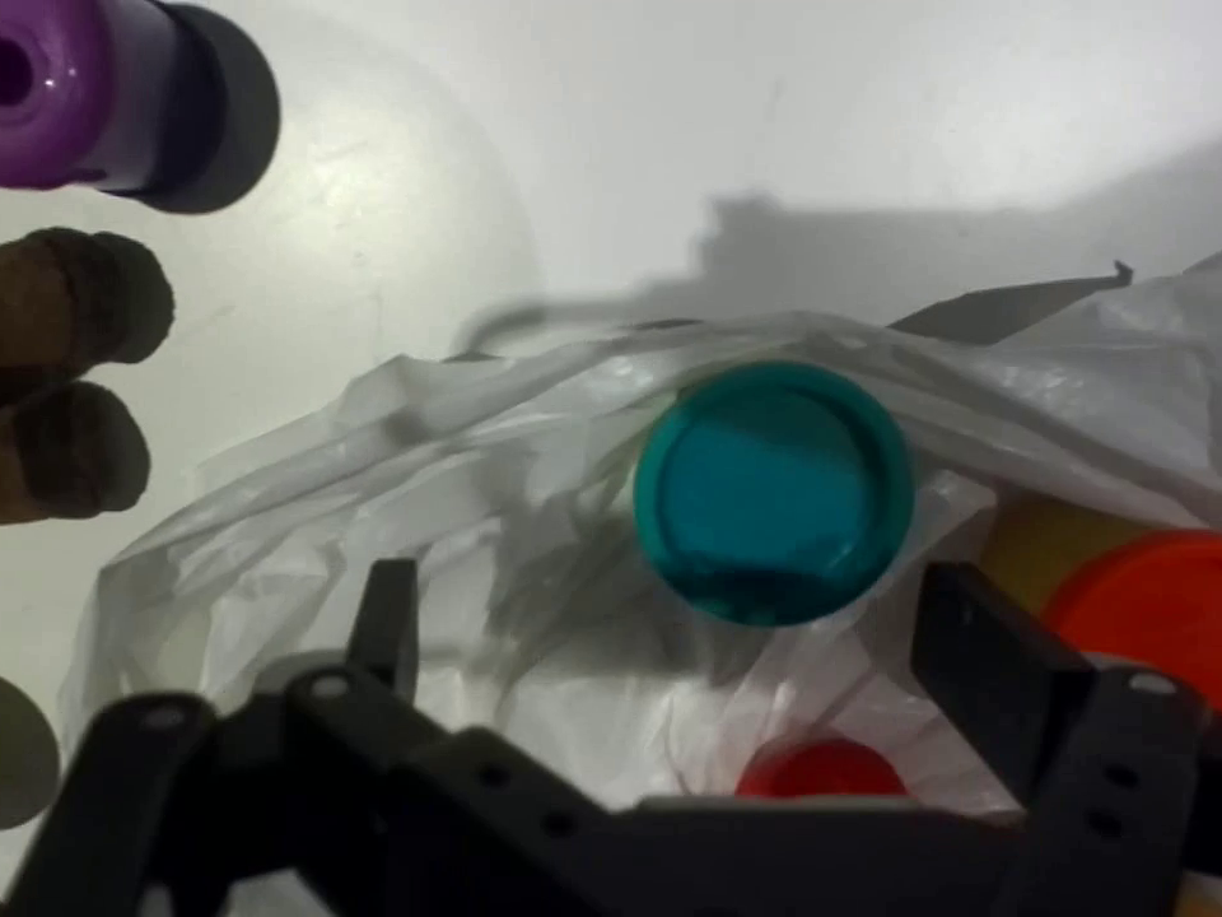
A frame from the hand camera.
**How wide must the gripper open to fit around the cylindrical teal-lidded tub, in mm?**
51 mm

